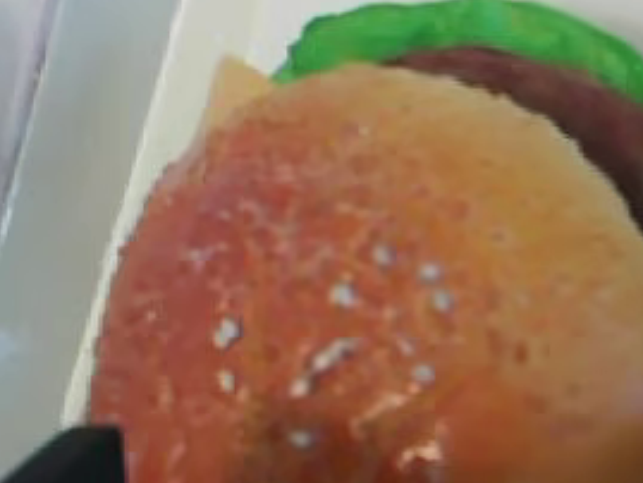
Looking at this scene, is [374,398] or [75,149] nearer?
[374,398]

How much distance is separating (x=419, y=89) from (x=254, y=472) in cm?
4.8

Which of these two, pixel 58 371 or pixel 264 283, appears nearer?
pixel 264 283

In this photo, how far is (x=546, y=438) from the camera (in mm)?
113

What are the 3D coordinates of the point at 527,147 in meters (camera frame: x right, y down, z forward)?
(0.023, -0.010, 0.128)

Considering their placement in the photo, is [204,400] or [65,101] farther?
[65,101]

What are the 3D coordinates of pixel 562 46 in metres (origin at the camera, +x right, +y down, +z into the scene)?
(0.036, -0.029, 0.173)

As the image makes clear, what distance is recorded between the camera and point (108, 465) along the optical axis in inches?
4.50

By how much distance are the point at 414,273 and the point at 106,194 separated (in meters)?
0.162

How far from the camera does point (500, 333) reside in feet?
0.377

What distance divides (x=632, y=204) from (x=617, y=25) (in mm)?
60

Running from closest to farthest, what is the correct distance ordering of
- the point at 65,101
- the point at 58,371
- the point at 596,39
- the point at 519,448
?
the point at 519,448
the point at 596,39
the point at 65,101
the point at 58,371

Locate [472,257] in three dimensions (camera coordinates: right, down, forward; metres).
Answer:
(0.015, 0.002, 0.118)

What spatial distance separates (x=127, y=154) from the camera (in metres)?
0.267

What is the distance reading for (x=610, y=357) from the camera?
117 mm

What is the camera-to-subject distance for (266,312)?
0.122 m

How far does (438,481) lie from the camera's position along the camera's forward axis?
0.112 meters

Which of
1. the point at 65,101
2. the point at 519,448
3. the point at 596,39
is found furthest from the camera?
the point at 65,101

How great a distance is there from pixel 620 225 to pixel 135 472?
0.060 m

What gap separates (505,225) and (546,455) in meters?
0.024

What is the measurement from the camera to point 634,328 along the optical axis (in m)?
0.119

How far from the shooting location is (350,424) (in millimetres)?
115
